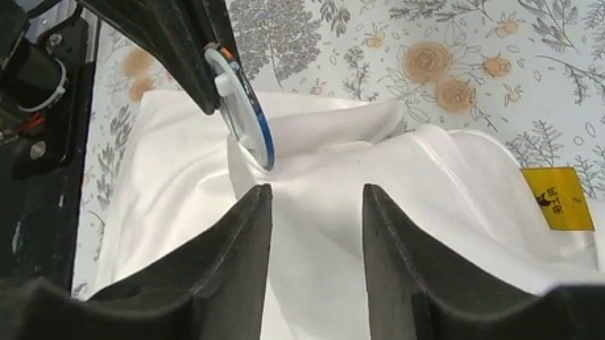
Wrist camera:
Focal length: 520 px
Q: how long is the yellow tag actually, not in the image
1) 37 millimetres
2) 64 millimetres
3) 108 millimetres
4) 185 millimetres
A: 1
